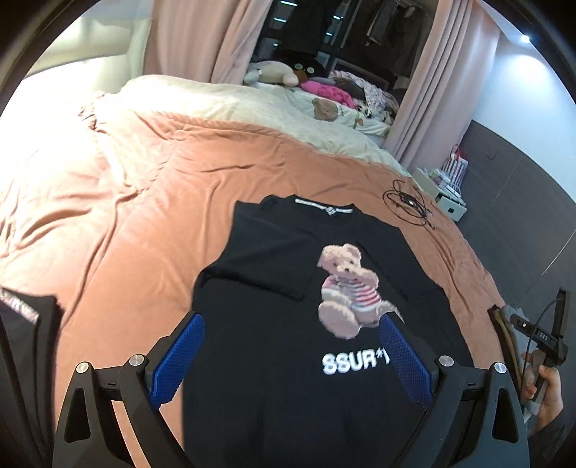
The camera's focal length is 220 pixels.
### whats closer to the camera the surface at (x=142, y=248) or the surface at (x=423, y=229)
The closer one is the surface at (x=142, y=248).

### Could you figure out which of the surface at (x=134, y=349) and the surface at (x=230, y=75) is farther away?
It would be the surface at (x=230, y=75).

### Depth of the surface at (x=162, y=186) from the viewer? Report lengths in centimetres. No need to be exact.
I'd estimate 47 cm.

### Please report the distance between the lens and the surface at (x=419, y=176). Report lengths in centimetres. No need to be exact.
144 cm from the camera.

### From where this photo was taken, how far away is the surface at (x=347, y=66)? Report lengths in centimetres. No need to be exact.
Roughly 165 cm.

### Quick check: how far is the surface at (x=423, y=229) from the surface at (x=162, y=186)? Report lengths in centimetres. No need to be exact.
It's about 83 cm.

